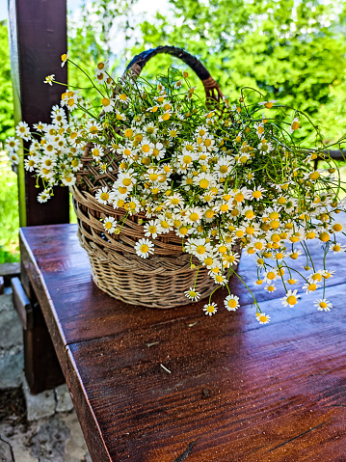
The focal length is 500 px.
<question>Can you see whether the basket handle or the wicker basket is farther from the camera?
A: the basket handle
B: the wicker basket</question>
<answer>A</answer>
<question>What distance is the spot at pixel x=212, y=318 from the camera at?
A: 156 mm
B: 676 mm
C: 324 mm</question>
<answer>B</answer>
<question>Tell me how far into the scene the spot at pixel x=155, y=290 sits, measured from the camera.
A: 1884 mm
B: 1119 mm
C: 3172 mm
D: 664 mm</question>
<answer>D</answer>
